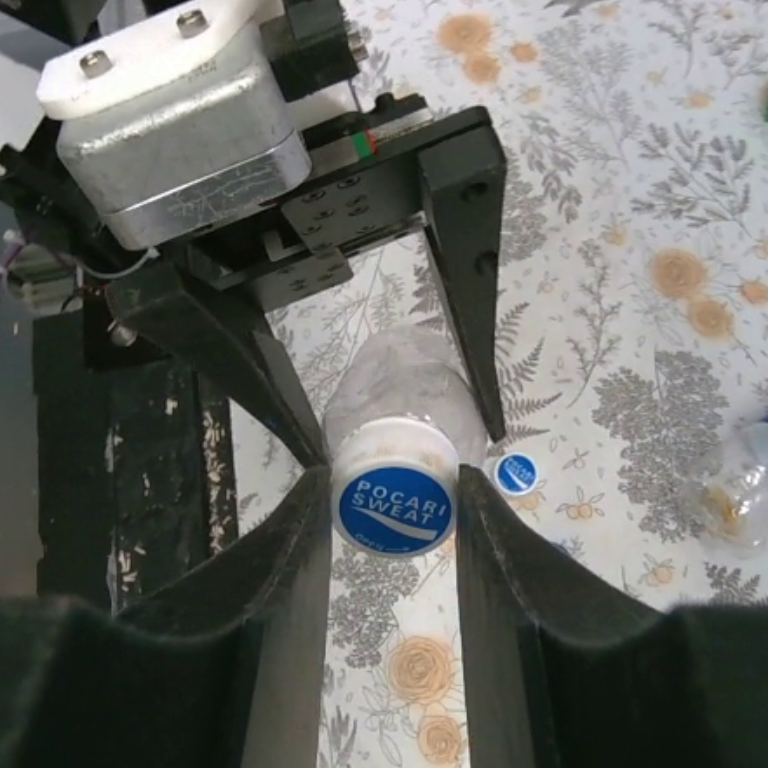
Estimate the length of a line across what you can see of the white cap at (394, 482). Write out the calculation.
Physical size ≈ 3.1 cm
Endpoints: (391, 556), (398, 419)
Size in the image = √((398 - 391)² + (556 - 419)²) = 137 px
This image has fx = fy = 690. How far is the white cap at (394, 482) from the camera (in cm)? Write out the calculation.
Distance = focal length · physical size / size in the image = 690 · 3.1 / 137 = 15.6 cm
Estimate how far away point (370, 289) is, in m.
0.513
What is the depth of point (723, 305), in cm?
48.3
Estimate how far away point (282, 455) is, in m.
0.478
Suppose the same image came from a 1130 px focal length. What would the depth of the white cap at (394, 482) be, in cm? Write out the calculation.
Distance = focal length · physical size / size in the image = 1130 · 3.1 / 137 = 25.6 cm
